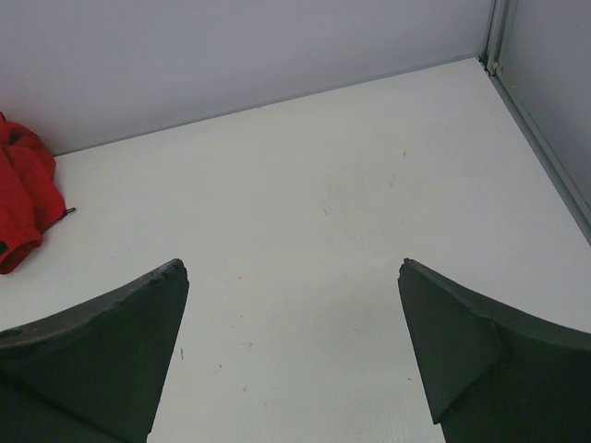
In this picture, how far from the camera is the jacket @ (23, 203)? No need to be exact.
61 cm

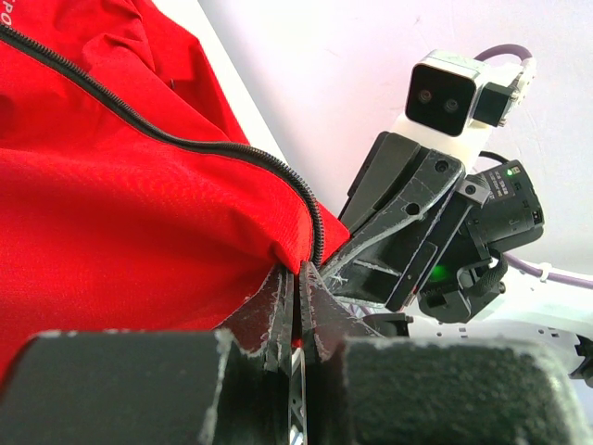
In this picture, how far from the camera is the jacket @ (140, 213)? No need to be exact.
14 cm

